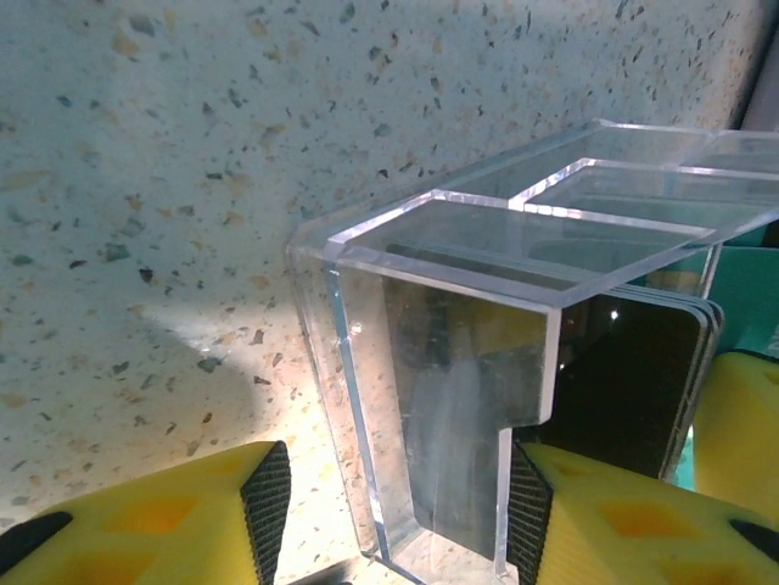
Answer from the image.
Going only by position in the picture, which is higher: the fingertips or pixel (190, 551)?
The fingertips.
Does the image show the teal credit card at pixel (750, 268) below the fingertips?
No.
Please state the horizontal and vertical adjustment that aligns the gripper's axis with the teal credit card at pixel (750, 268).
Right: 2.6in, up: 1.5in.
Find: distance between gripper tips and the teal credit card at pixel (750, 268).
3.0in.
